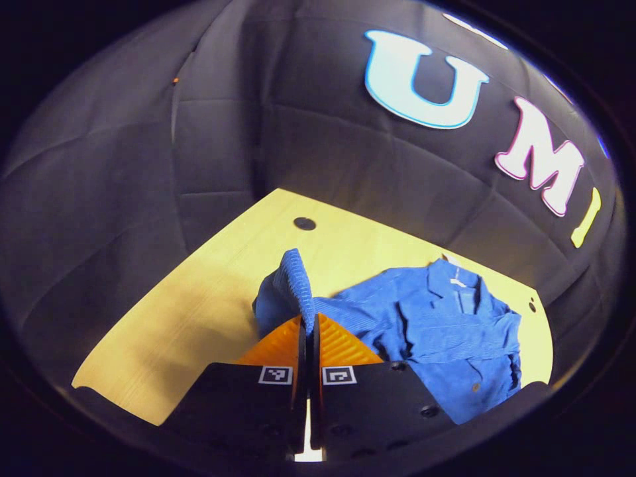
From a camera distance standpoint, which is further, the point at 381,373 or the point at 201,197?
the point at 201,197

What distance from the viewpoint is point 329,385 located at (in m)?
0.060

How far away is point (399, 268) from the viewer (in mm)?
411

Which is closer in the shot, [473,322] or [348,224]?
[473,322]

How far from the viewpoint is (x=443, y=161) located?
1.427 ft

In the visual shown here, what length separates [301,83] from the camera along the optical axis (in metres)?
0.373

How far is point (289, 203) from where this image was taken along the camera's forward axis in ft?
1.834

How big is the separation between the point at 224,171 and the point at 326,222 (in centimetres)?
36.1

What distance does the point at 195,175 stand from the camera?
1.828 ft

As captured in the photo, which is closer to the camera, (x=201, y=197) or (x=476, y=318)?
(x=476, y=318)

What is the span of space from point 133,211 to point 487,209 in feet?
3.382

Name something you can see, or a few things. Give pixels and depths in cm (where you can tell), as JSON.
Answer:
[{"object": "yellow wooden table", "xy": [195, 318], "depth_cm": 23.9}, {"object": "garment", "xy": [446, 330], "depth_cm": 29.4}, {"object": "blue sleeve", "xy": [289, 285]}]

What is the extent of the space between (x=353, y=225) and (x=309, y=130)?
29.6 centimetres

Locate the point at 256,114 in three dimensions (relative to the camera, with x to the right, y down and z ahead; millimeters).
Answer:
(-154, -367, 449)

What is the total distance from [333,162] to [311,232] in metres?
0.218

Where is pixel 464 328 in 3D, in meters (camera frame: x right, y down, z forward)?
(0.287, 0.194, 0.303)

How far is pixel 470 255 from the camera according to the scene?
1.864ft

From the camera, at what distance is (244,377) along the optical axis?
0.062 meters
